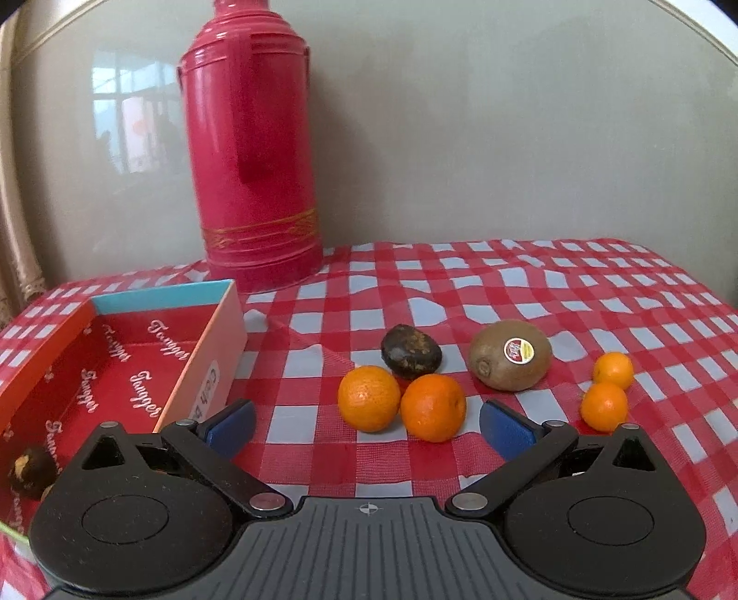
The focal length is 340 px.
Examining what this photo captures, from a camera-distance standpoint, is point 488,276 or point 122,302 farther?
point 488,276

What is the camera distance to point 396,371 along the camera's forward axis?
0.232 m

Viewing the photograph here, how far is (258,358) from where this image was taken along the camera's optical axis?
26.8cm

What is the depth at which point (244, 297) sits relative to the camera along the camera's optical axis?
360 mm

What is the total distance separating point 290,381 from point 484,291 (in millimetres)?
211

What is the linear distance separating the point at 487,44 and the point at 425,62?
0.101 metres

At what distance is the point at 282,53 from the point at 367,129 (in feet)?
0.592

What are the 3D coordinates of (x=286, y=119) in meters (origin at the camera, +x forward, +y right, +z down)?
(0.304, -0.084, -0.204)

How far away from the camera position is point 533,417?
19.8 cm

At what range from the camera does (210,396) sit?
192mm

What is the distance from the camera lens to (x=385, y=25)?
0.341m

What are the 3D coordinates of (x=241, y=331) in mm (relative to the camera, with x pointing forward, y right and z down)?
(272, -105, 10)

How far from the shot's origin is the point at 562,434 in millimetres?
84

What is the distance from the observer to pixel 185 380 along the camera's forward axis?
161 mm

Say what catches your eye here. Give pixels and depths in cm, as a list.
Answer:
- dark fruit (412,353): 22.9 cm
- open red box (134,365): 25.5 cm
- red flask (252,153): 28.5 cm
- kiwi (511,354): 20.0 cm

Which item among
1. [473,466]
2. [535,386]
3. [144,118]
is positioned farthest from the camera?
[144,118]

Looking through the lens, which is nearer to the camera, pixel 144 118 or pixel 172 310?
pixel 172 310

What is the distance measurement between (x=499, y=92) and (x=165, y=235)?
55.5cm
